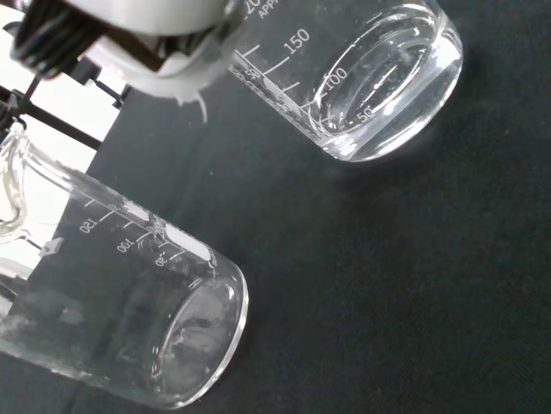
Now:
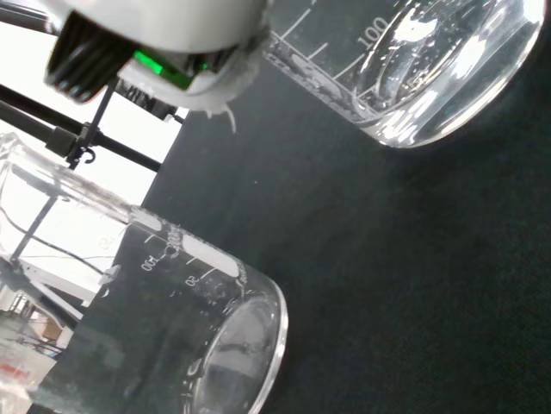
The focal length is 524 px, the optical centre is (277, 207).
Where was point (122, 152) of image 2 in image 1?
[52, 123]
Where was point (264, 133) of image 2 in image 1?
[218, 127]
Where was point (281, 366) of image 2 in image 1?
[243, 334]
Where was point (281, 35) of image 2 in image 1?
[261, 71]
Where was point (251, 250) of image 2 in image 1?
[210, 235]
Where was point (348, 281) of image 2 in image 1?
[300, 267]
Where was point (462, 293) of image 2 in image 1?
[390, 279]
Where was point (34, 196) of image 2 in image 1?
[48, 190]
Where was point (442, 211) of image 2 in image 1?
[377, 216]
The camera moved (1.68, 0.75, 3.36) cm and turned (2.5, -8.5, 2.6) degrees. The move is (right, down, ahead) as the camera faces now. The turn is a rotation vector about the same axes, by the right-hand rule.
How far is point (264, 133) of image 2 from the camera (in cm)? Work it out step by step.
In image 1: (218, 127)
Lens distortion: small
Without the rotation = (218, 127) rotated by (-2.5, 8.5, -2.6) degrees = (293, 152)
Disparity in x = 293 - 264 = 29 px
Pixels from centre = 293 - 277 = 16 px
Depth = (focal length · move right - pixels from centre · move ahead) / disparity = (524 · 1.68 - 16 · 3.36) / 29 = (880.32 - 53.76) / 29 = 826.56 / 29 = 28.5 cm
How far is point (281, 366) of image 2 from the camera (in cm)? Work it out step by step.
In image 1: (243, 334)
Lens distortion: small
Without the rotation = (243, 334) rotated by (-2.5, 8.5, -2.6) degrees = (327, 358)
Disparity in x = 327 - 281 = 46 px
Pixels from centre = 327 - 277 = 50 px
Depth = (focal length · move right - pixels from centre · move ahead) / disparity = (524 · 1.68 - 50 · 3.36) / 46 = (880.32 - 168) / 46 = 712.32 / 46 = 15.5 cm
